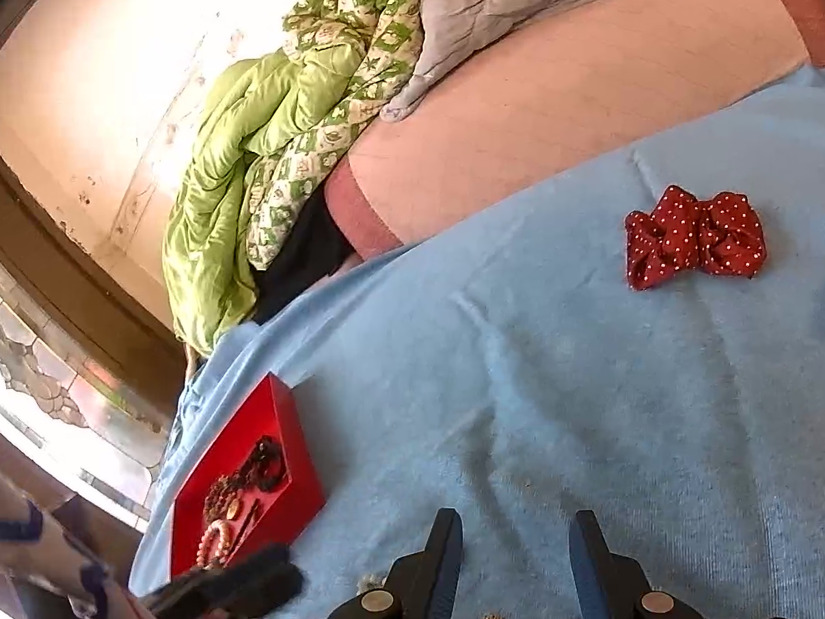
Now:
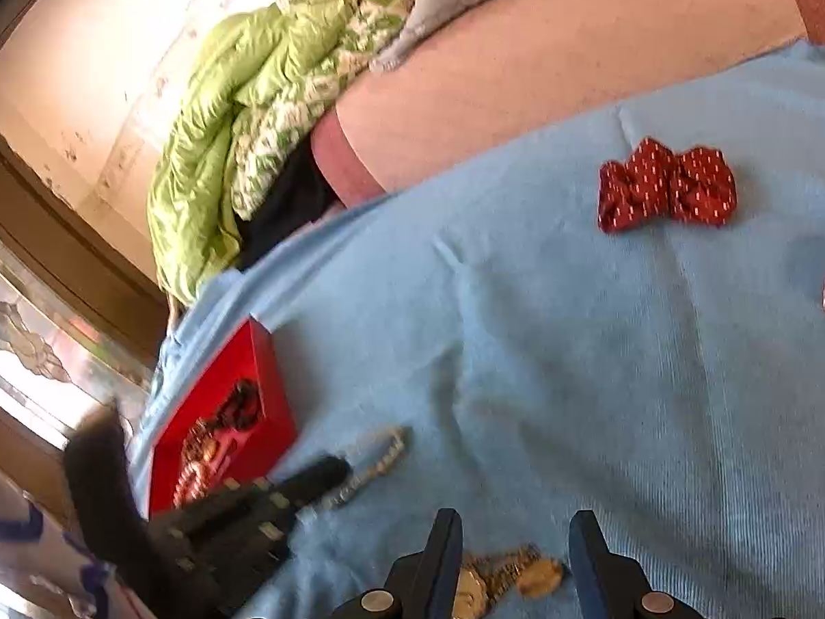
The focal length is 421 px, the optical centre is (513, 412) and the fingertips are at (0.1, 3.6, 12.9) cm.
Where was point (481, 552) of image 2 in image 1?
out of view
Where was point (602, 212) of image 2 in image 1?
[631, 267]
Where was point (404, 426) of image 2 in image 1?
[438, 496]
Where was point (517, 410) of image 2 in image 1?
[557, 480]
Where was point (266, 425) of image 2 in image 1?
[291, 487]
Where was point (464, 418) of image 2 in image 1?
[501, 489]
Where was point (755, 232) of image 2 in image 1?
[786, 281]
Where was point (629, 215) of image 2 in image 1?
[660, 270]
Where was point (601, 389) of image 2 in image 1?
[641, 457]
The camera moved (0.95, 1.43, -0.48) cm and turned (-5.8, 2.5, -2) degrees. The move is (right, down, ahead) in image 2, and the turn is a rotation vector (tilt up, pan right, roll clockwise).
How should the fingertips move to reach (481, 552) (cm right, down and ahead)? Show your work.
Same point in image 1: out of view, so can't triangulate
Depth ~ 18.0 cm
Right of the camera ~ -1.4 cm
Down from the camera ~ 6.2 cm
Offset = (right, down, depth) - fingertips = (-1.4, 6.2, 18.0) - (0.1, 3.6, 12.9) = (-1.5, 2.6, 5.1) cm
Is that point where the fingertips would close? no
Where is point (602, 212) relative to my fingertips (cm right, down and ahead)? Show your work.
Same point in image 1: (631, 267)
Lens distortion: large, but it has little effect on this depth
Without the rotation = (631, 267) rotated by (5.8, -2.5, 2) degrees = (622, 224)
Disparity in x = 622 - 602 = 20 px
Pixels from centre = 622 - 513 = 109 px
Depth = (focal length * move right - pixels from centre * move ahead) / disparity = (421 * 0.95 - 109 * (-0.48)) / 20 = (399.95 - (-52.32)) / 20 = 452.27 / 20 = 22.6 cm
Right of the camera ~ 5.3 cm
Down from the camera ~ -11.9 cm
Offset = (right, down, depth) - fingertips = (5.3, -11.9, 22.6) - (0.1, 3.6, 12.9) = (5.2, -15.5, 9.7) cm
Is that point where the fingertips would close? no
